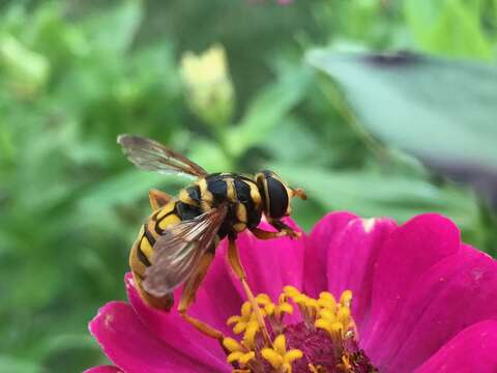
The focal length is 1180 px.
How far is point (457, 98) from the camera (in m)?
0.091
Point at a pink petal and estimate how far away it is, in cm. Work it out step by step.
Position in the image: (357, 261)
Edge pixels: (359, 335), (366, 219)
Size in pixels = √((366 − 359)² + (335 − 219)²) = 116 px
Physical size ≈ 1.1 cm
Depth = focal length × physical size ÷ size in pixels = 1180 × 1.1 ÷ 116 = 11.2 cm
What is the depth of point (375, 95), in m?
0.094
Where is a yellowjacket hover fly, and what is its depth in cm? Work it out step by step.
Position in the image: (198, 224)
Edge pixels: (138, 288), (260, 172)
Size in pixels = √((260 − 138)² + (288 − 172)²) = 168 px
Physical size ≈ 1.6 cm
Depth = focal length × physical size ÷ size in pixels = 1180 × 1.6 ÷ 168 = 11.2 cm
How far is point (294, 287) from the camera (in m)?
0.117
